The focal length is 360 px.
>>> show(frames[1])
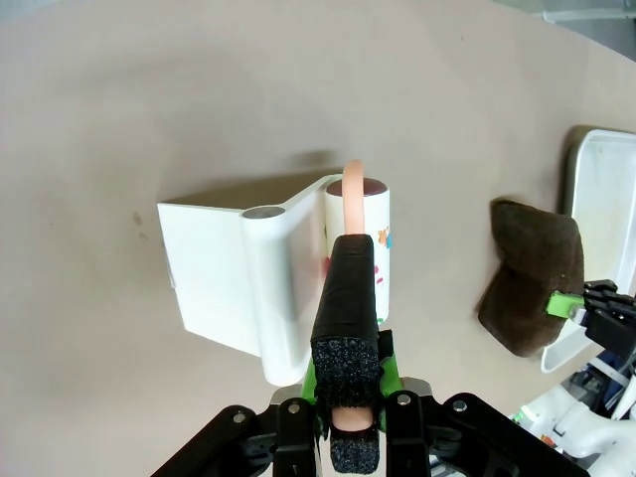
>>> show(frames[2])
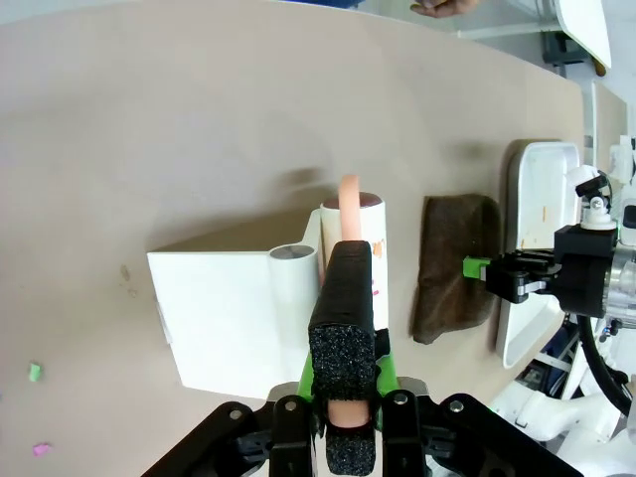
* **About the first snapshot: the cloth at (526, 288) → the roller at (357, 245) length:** 262mm.
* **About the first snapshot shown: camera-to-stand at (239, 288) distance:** 217mm.
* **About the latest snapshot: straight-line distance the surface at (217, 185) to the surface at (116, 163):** 69mm.
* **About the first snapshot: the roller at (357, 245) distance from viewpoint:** 165mm.
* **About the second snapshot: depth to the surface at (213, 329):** 213mm.
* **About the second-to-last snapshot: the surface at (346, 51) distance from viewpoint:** 246mm.
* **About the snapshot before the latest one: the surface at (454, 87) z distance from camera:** 285mm.
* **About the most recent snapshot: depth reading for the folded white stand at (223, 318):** 208mm.
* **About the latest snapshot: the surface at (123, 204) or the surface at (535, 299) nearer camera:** The surface at (123, 204).
